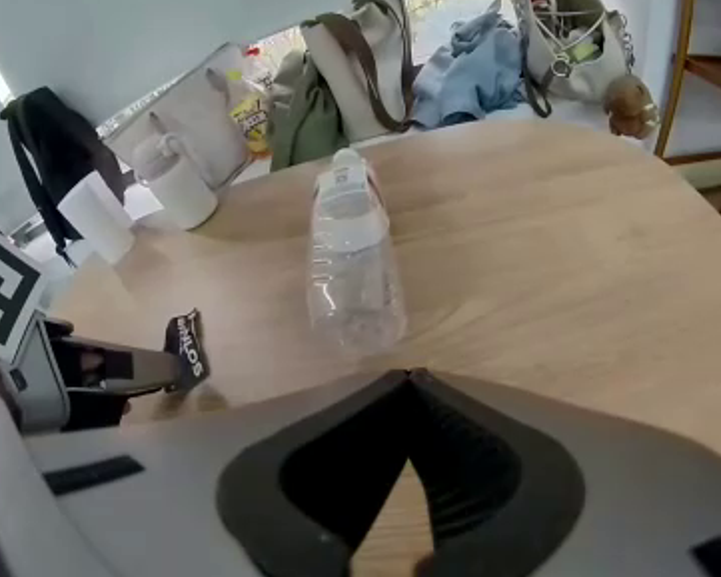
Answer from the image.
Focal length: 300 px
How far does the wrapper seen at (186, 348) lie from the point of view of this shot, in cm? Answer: 28
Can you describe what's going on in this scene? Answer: A clear plastic bottle with a whitish top stands on a light wooden table, with a dark gripper in the foreground. On the left, another gripper is by a small black packet with white lettering. Bags, a blue cloth, white cups or containers and other items are gathered along the far edge of the table.
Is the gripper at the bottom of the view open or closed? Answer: Its tips look slightly apart, so it appears to be partly open.
